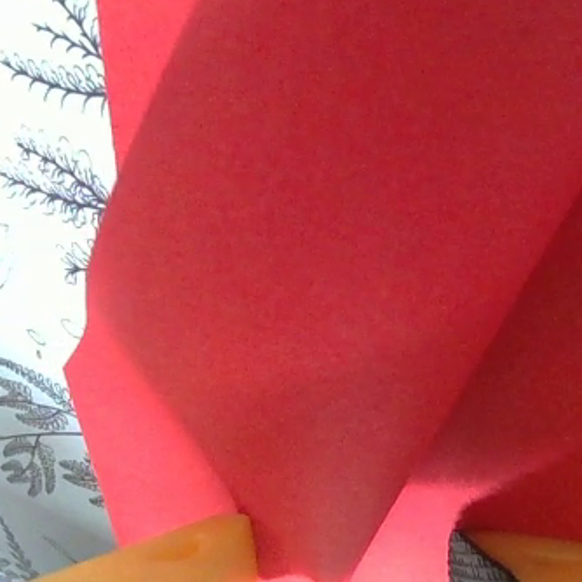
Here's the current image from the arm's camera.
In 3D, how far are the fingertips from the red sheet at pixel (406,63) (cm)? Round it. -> About 6 cm from the red sheet at pixel (406,63).
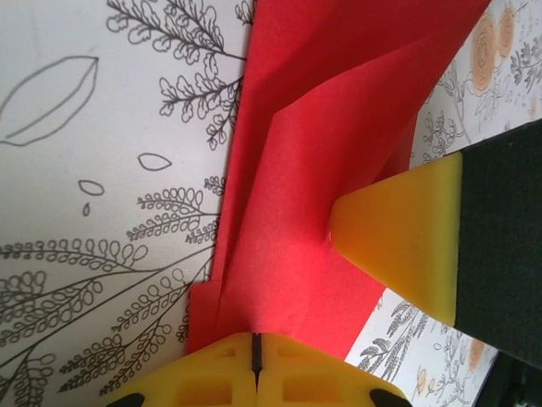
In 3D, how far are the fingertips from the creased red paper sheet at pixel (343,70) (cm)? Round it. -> About 8 cm from the creased red paper sheet at pixel (343,70).
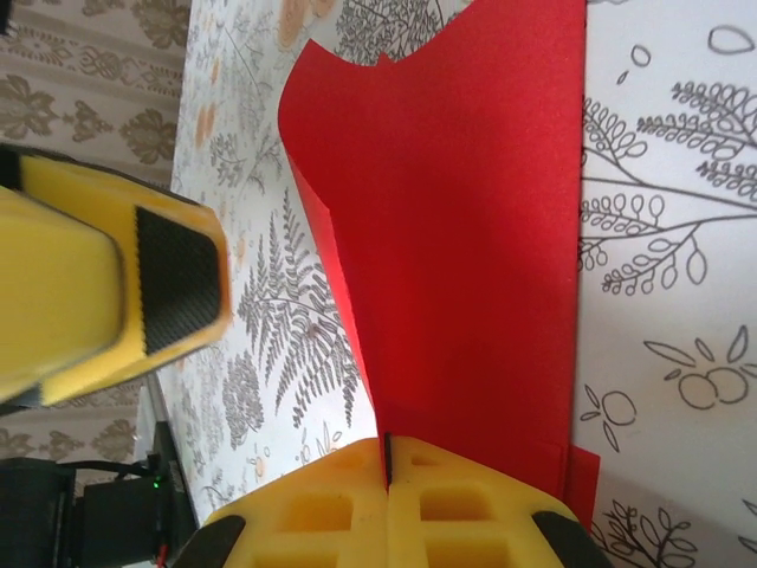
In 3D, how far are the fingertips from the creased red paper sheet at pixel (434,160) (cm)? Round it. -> About 7 cm from the creased red paper sheet at pixel (434,160).
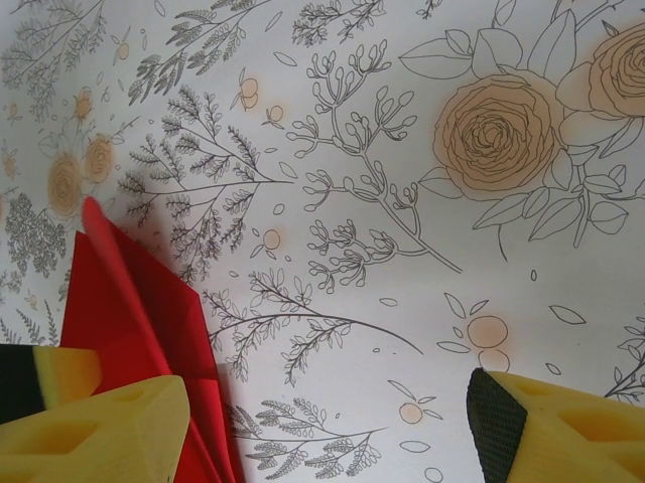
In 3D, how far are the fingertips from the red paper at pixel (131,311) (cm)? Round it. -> About 14 cm from the red paper at pixel (131,311).
